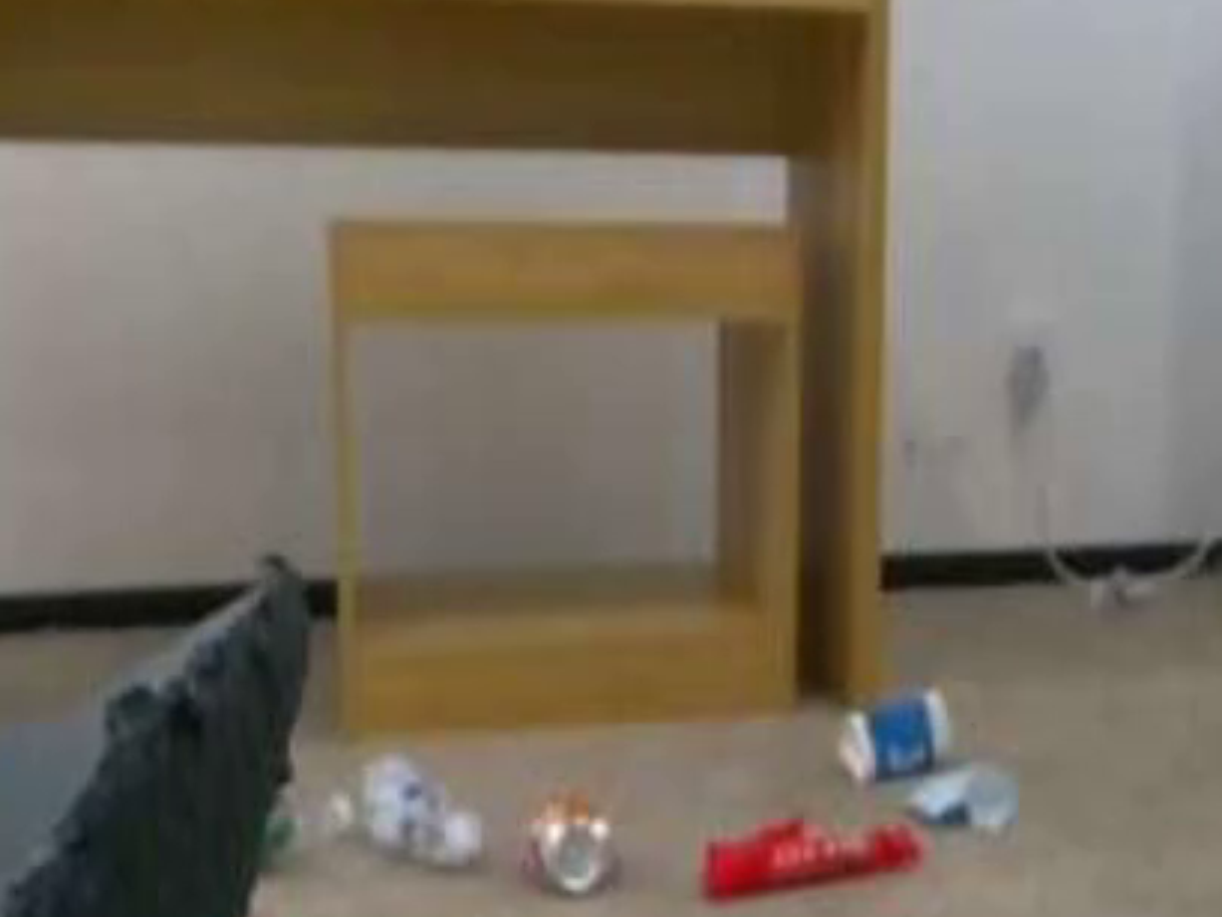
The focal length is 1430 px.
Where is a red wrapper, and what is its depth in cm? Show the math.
Position in the image: (787, 855)
Opposite edges: (703, 869), (912, 833)
Size in the image = √((912 - 703)² + (869 - 833)²) = 212 px
True size ≈ 21.4 cm
Distance = focal length · true size / size in the image = 1430 · 21.4 / 212 = 144.3 cm
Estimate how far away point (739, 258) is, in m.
1.781
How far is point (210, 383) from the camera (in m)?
2.212
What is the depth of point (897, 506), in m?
2.513
